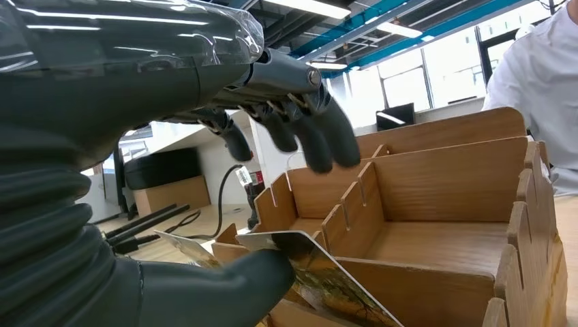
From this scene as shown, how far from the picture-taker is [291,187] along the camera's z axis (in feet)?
1.01

